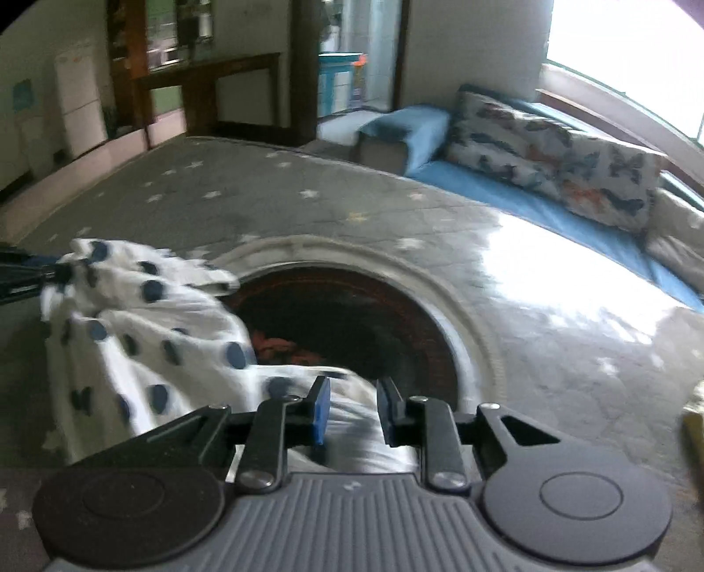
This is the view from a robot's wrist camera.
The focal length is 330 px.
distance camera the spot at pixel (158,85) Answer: 153.5 centimetres.
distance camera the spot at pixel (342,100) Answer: 292.7 centimetres.
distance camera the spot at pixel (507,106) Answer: 128.4 centimetres.
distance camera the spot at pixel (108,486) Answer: 4.2 centimetres.
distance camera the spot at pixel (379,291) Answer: 29.8 centimetres.
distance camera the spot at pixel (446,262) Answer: 33.2 centimetres.
